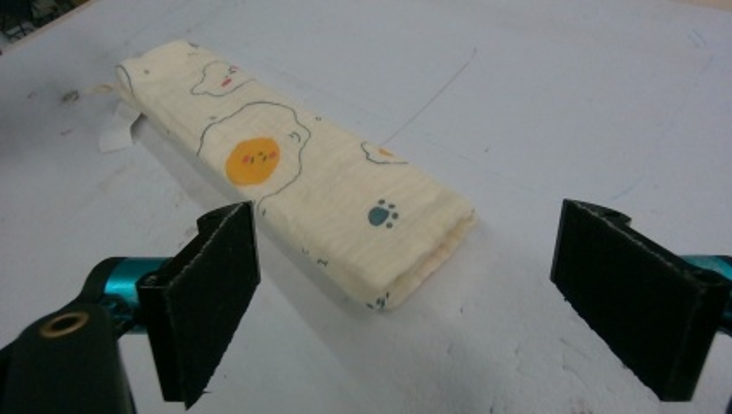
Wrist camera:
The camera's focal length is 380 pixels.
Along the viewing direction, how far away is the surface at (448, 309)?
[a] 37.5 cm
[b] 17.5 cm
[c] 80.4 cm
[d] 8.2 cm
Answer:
b
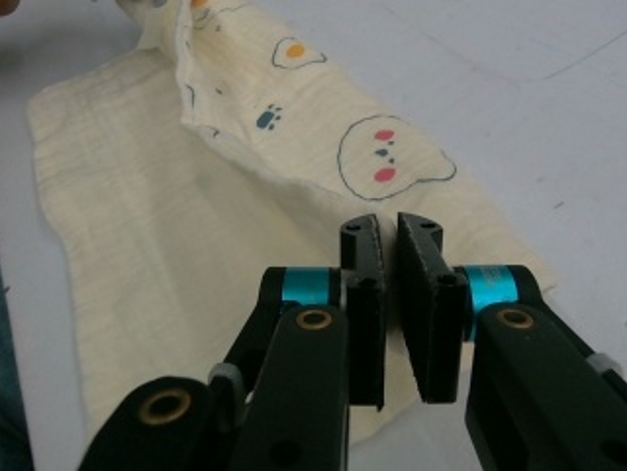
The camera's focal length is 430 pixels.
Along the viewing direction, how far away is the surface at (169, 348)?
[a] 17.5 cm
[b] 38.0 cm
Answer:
a
